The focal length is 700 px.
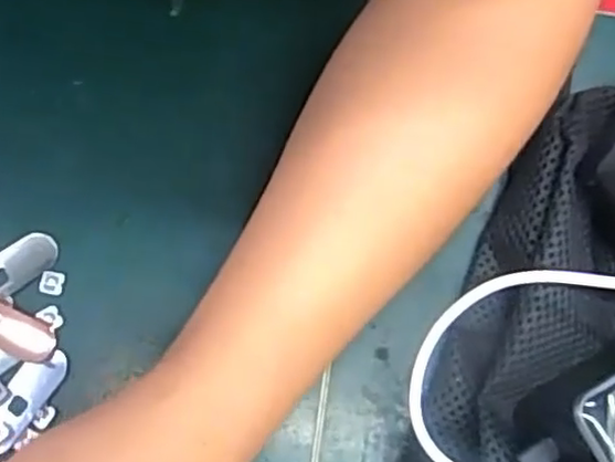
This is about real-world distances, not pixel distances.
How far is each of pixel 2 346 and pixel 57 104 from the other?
0.12m

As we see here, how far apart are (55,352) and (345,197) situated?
0.490 ft

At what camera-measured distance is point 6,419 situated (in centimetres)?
29.8

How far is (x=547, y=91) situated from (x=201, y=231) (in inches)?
6.26

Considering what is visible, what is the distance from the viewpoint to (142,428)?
9.46 inches

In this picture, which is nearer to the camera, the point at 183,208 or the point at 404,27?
the point at 404,27

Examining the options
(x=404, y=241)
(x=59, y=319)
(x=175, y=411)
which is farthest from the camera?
(x=59, y=319)

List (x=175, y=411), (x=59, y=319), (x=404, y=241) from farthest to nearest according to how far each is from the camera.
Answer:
1. (x=59, y=319)
2. (x=404, y=241)
3. (x=175, y=411)

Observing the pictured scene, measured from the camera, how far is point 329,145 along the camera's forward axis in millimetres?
274

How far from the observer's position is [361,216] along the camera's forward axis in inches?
10.29

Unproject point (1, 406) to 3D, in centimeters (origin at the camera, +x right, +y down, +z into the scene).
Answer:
(-13.3, 7.6, 29.9)

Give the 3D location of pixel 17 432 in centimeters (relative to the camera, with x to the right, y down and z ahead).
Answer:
(-12.5, 8.7, 29.6)

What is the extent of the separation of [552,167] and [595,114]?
0.176 feet

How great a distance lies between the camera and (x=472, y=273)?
332 millimetres

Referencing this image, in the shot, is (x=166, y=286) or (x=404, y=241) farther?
(x=166, y=286)

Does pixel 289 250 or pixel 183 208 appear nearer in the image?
pixel 289 250

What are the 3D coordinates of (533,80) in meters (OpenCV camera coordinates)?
(0.087, -0.059, 0.279)

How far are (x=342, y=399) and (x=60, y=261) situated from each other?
143mm

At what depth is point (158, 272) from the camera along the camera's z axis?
319 mm

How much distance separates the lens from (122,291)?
1.038 ft

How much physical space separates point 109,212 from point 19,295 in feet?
0.18

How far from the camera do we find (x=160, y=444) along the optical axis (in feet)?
0.78

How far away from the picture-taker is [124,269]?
31.9cm
